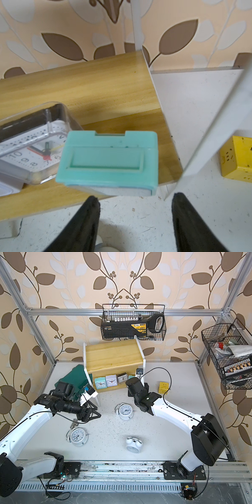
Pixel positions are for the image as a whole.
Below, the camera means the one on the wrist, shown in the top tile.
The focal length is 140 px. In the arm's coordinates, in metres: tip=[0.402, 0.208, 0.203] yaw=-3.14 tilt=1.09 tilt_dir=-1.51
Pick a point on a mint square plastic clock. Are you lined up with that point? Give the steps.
Mint square plastic clock: pixel (107, 161)
Going straight down, the gripper lands at: (145, 221)
Error right in the image ~ -0.013 m
Error up in the image ~ 0.017 m
Image right, in the arm's axes = (cos(yaw), sin(yaw)) = (cos(-3.14), sin(-3.14)) = (-1.000, -0.002)
Image up, in the arm's axes = (-sin(yaw), cos(yaw)) = (0.002, -1.000)
Move = error right * image right + error up * image up = -0.013 * (-1.000, -0.002) + 0.017 * (0.002, -1.000) = (0.013, -0.017) m
New position = tip + move = (0.402, 0.208) + (0.013, -0.017) = (0.415, 0.191) m
Length of the move = sqrt(0.013**2 + (-0.017)**2) = 0.021 m
Lined up (within 0.02 m)? 0.021 >= 0.02, so no
